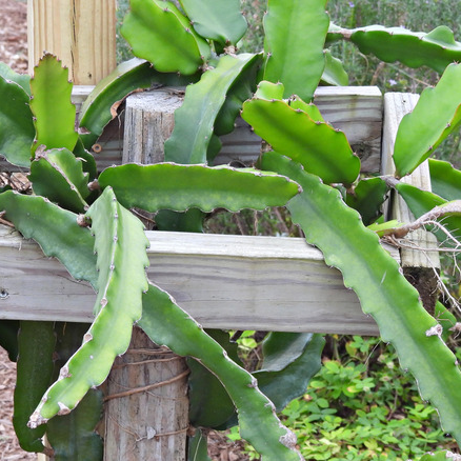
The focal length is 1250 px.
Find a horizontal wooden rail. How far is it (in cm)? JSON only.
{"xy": [176, 268], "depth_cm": 154.5}
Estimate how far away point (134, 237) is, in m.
1.480
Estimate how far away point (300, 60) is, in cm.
178.7
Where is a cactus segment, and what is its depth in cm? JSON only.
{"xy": [107, 307], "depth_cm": 137.9}
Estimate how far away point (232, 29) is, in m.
1.883
